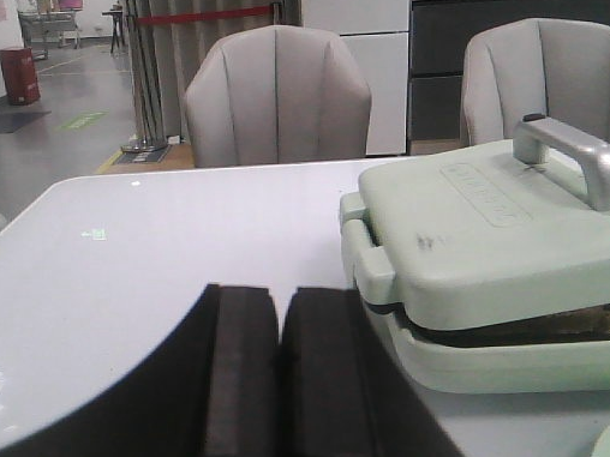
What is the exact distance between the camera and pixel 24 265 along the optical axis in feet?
2.096

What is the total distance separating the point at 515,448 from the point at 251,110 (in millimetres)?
1378

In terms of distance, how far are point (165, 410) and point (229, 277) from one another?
0.522 metres

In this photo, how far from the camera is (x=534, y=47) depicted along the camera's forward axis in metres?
1.386

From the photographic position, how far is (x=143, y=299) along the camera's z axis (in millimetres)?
560

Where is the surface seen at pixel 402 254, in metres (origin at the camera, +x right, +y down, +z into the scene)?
(0.064, 0.017, 0.393)

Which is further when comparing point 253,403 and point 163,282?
point 163,282

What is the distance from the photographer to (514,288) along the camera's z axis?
1.149ft

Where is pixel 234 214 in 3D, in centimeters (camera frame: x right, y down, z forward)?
(-9.1, -1.9, 75.5)

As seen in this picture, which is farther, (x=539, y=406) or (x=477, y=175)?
(x=477, y=175)

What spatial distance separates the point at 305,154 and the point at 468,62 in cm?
51.6

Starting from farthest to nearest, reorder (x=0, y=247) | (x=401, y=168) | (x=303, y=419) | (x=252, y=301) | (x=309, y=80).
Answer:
(x=309, y=80) > (x=0, y=247) > (x=401, y=168) > (x=252, y=301) > (x=303, y=419)

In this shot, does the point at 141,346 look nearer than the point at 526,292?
No

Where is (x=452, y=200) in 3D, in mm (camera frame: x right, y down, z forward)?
(111, -21, 452)

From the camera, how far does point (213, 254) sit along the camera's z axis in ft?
2.116

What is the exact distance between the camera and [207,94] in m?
1.543

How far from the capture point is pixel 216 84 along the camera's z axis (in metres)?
1.565

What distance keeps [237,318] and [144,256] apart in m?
0.572

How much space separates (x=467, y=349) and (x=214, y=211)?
0.466m

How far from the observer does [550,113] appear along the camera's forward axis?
55.42 inches

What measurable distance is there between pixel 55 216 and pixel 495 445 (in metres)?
0.621

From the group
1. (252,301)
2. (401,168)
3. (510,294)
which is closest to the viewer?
(252,301)

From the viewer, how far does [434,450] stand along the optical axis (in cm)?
7.5
